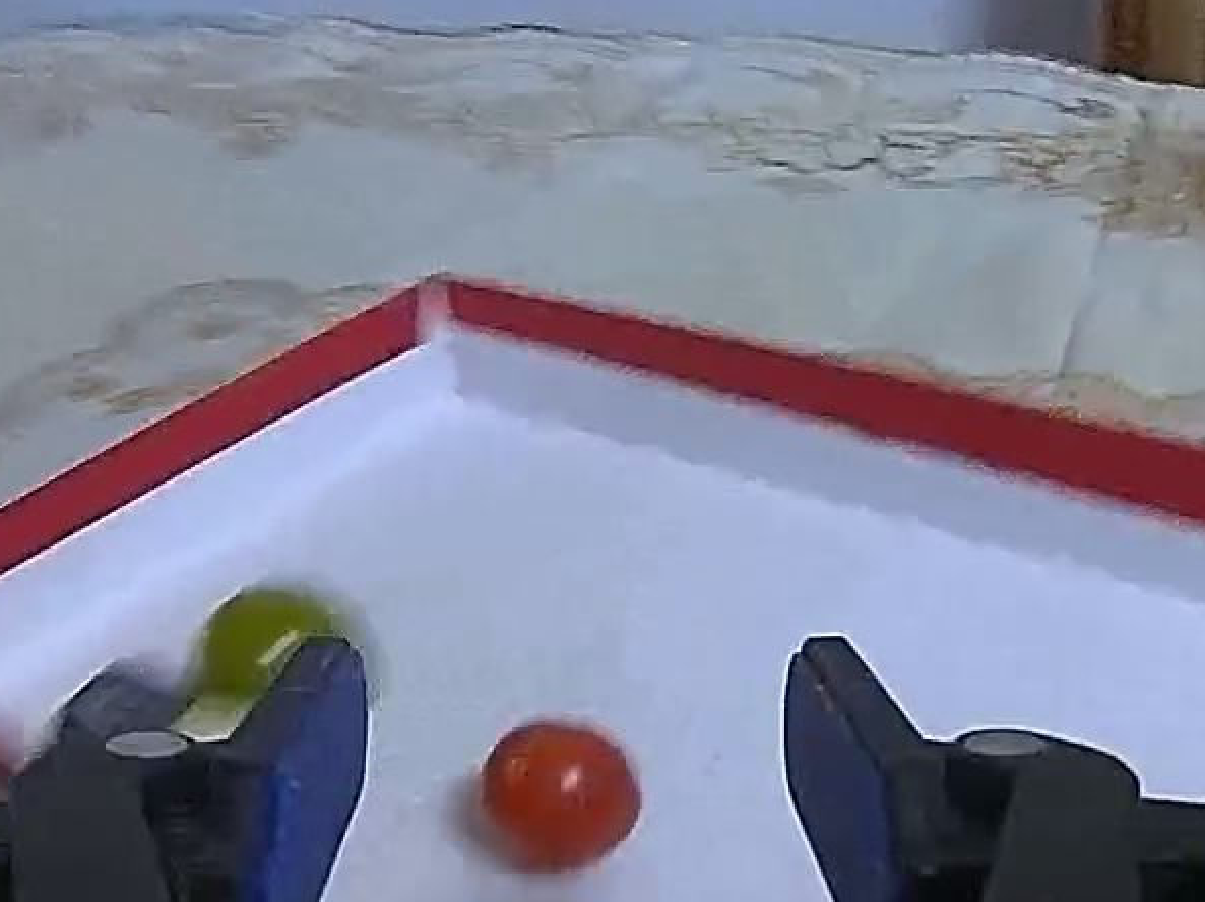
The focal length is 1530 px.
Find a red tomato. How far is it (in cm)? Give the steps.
Location: (553, 785)
Edges: (490, 826), (627, 758)
Apparent size = √((627 - 490)² + (826 - 758)²) = 153 px
Actual size ≈ 2.6 cm
Depth = focal length × actual size / apparent size = 1530 × 2.6 / 153 = 26.0 cm
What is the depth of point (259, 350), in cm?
45.3
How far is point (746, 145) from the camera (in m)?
0.582
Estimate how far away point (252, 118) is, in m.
0.663
